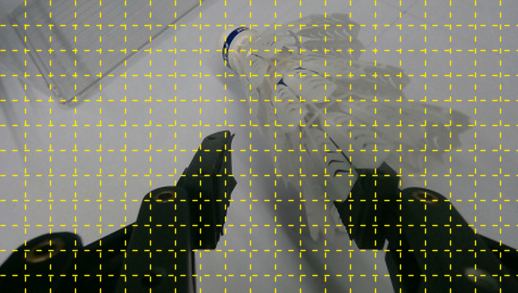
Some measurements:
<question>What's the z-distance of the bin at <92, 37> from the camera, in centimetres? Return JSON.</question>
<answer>{"estimate_cm": 21.0}</answer>
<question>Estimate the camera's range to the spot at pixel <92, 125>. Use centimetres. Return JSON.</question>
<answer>{"estimate_cm": 17.3}</answer>
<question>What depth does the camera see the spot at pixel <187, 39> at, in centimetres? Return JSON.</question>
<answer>{"estimate_cm": 18.9}</answer>
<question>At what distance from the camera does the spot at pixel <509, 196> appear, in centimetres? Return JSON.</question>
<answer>{"estimate_cm": 11.2}</answer>
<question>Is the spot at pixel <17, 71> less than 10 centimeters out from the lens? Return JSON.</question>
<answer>{"estimate": false}</answer>
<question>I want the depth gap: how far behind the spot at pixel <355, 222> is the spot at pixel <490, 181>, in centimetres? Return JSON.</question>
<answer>{"estimate_cm": 4.0}</answer>
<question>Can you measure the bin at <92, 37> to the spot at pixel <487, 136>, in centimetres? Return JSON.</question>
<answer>{"estimate_cm": 26.8}</answer>
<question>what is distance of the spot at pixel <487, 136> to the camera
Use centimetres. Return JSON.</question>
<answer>{"estimate_cm": 12.4}</answer>
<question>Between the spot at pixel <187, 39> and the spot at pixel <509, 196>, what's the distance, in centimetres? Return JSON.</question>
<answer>{"estimate_cm": 20.1}</answer>
